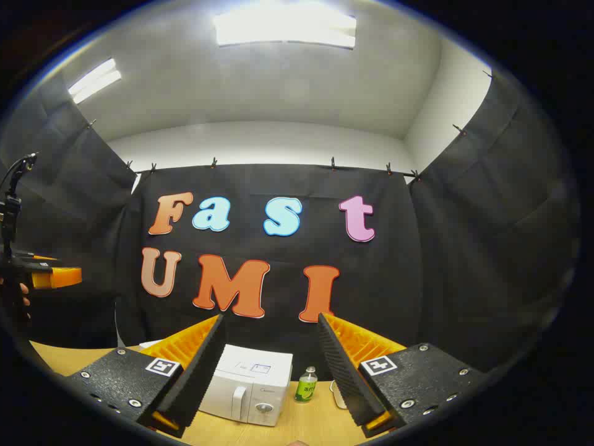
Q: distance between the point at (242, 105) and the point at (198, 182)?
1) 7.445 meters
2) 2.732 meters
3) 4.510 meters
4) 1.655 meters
4
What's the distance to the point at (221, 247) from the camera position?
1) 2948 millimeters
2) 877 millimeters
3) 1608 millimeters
2
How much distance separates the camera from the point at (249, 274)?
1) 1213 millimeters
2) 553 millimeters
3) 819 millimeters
3
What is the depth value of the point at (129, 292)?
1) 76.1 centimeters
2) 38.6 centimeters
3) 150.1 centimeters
1
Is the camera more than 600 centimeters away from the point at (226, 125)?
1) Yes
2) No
2
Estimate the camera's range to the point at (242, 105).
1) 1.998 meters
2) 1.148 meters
1
